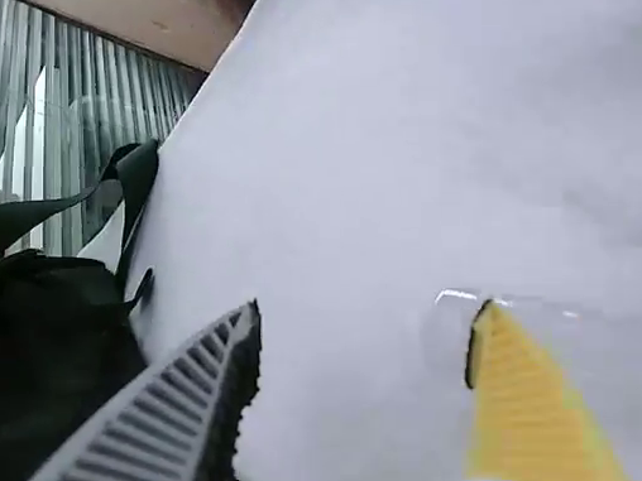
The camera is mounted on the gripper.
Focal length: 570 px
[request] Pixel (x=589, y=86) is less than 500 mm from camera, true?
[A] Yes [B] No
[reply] [A]
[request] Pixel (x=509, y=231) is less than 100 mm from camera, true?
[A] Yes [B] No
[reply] [B]
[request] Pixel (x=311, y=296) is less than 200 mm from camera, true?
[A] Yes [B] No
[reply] [B]
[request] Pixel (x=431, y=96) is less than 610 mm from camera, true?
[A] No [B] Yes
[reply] [B]
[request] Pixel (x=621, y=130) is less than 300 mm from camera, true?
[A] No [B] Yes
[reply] [B]
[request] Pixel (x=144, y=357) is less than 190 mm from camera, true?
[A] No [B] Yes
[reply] [A]
